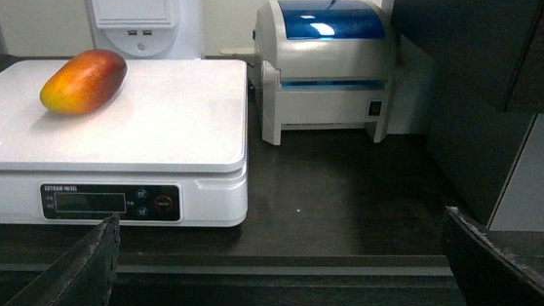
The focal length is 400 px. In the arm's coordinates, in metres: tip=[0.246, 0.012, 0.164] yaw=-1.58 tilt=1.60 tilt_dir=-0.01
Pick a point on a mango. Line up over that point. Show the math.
Mango: pixel (92, 76)
Where the gripper would land: below the picture
Gap right in the picture ≈ -0.173 m
Gap up in the picture ≈ 0.321 m
Picture right, in the arm's axes = (cos(yaw), sin(yaw)) = (cos(-1.58), sin(-1.58)) = (-0.009, -1.000)
Picture up, in the arm's axes = (-sin(yaw), cos(yaw)) = (1.000, -0.009)
Move = gap right * picture right + gap up * picture up = -0.173 * (-0.009, -1.000) + 0.321 * (1.000, -0.009) = (0.323, 0.170) m
New position = tip + move = (0.246, 0.012) + (0.323, 0.170) = (0.569, 0.182) m
Length of the move = sqrt(0.323^2 + 0.170^2) = 0.365 m
Lined up already (within 0.02 m)? 0.365 >= 0.02, so no
